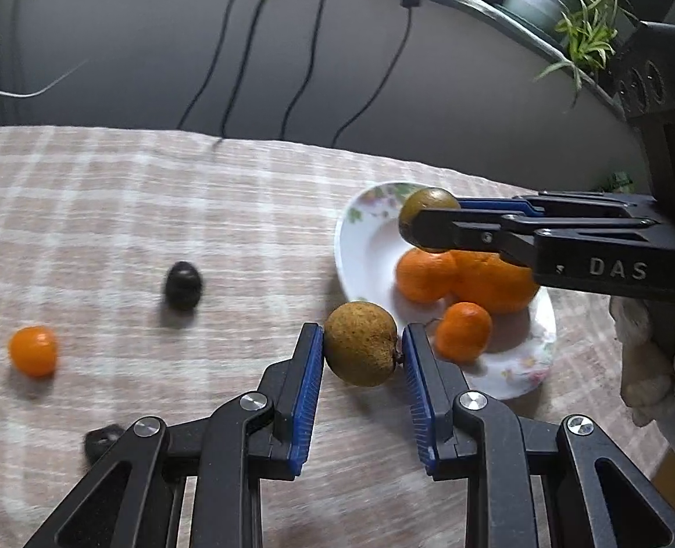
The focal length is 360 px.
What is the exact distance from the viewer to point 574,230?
107 millimetres

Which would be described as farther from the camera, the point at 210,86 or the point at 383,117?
the point at 383,117

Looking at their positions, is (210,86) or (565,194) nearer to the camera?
(565,194)

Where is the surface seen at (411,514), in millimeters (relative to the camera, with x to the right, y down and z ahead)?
(35, 124, 151)

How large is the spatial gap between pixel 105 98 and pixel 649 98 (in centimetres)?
49.9

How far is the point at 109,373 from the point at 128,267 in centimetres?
6.4

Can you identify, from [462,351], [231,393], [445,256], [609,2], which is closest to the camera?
[231,393]

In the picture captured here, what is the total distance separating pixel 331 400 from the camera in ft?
0.60

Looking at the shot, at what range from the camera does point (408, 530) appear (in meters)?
0.14

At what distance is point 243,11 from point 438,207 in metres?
0.32

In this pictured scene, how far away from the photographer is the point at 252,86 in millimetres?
381

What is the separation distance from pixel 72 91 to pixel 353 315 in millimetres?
444

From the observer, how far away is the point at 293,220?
253 mm

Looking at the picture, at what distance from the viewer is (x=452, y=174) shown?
385mm

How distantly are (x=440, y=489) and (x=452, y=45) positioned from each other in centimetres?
47.6

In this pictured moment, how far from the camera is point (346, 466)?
0.16 meters

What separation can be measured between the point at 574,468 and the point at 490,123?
563mm

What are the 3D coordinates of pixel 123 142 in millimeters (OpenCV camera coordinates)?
(-171, -98, 232)

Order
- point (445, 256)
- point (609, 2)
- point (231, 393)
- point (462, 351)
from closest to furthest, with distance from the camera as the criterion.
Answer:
1. point (231, 393)
2. point (462, 351)
3. point (445, 256)
4. point (609, 2)

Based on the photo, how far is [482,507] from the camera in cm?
5.0

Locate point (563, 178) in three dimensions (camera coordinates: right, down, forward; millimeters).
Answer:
(495, -202, 652)

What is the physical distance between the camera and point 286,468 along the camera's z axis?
0.07 metres

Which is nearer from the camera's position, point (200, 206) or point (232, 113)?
point (200, 206)
